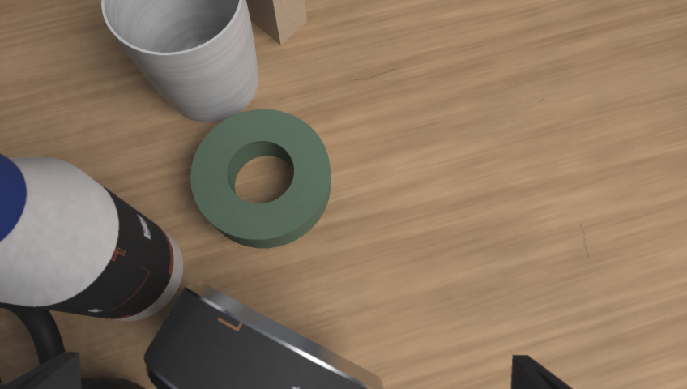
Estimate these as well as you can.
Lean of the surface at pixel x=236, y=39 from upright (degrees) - 1°
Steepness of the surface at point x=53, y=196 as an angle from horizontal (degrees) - 67°
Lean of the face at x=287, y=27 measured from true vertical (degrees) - 0°
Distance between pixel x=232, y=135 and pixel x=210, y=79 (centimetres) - 3.0 centimetres
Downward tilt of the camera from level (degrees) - 72°
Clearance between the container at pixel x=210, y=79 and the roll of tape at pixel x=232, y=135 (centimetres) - 0.8 centimetres
